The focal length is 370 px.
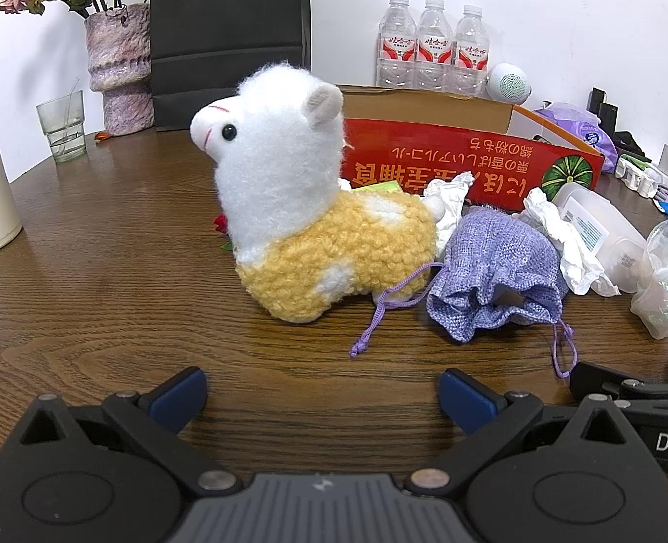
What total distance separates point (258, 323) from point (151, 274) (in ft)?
0.29

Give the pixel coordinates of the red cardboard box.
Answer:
(468, 170)

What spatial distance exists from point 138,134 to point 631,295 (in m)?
0.69

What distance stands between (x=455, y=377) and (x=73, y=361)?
0.18 metres

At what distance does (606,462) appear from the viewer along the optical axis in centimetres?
5.1

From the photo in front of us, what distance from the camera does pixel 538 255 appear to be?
0.17m

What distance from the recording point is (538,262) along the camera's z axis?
17.1 centimetres

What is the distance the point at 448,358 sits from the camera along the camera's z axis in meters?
0.17

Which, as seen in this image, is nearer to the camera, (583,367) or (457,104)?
(583,367)

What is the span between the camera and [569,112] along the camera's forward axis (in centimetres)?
44.4

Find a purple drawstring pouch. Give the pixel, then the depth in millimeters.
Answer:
(498, 274), 152 millimeters

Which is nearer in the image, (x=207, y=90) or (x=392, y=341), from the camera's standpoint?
(x=392, y=341)

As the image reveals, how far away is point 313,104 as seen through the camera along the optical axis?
0.12m

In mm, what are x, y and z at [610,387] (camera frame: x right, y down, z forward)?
(112, 45, 110)

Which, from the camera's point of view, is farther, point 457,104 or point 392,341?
point 457,104

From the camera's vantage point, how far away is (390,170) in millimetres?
281

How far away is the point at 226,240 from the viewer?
245 mm

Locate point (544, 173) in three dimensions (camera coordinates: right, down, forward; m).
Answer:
(0.184, -0.086, 0.272)

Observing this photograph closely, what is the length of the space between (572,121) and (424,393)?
526mm

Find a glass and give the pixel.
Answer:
[61,126]
